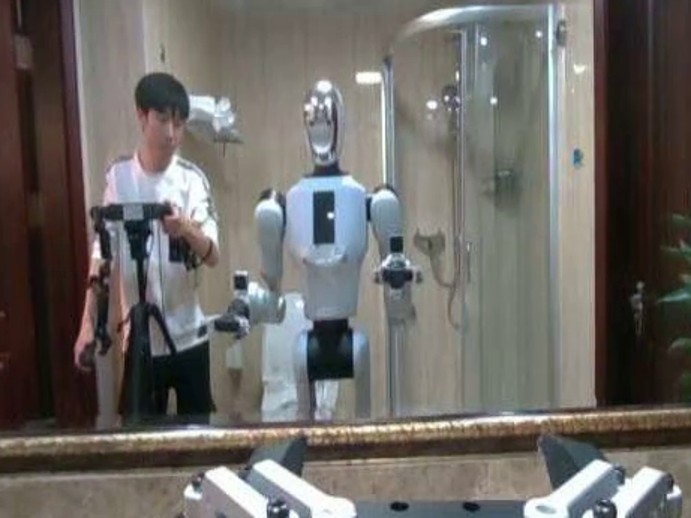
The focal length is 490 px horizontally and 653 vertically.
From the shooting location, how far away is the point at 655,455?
0.675 m

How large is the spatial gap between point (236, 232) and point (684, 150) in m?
2.544

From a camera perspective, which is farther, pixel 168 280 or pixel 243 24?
pixel 243 24

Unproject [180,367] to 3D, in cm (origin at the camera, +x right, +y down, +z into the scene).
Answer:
(-63.1, 31.8, 198.3)

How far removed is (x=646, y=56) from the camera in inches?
61.17

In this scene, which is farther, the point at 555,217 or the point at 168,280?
the point at 555,217

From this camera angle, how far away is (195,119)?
244.2 cm

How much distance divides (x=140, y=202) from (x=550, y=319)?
6.073ft

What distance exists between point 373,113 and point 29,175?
1.833 meters

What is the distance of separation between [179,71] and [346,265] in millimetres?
1414

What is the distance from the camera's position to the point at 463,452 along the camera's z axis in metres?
0.718

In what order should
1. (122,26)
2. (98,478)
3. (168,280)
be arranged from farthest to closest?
1. (122,26)
2. (168,280)
3. (98,478)

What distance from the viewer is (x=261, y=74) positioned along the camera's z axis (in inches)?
126.41

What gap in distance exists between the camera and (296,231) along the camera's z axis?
5.340 feet

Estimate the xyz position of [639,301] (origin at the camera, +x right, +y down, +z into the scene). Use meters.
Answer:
(1.043, 0.110, 1.606)

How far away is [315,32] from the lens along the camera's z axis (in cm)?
316.4

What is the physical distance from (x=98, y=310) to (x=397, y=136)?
1900 millimetres

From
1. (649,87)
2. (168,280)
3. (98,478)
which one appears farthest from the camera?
(168,280)

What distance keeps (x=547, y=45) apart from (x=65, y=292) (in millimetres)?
2328

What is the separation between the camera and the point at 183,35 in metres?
2.630

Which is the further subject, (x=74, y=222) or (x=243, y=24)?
(x=243, y=24)

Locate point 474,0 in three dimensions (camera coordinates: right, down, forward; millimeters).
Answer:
(819, -1213, 3000)

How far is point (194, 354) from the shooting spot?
201.3cm
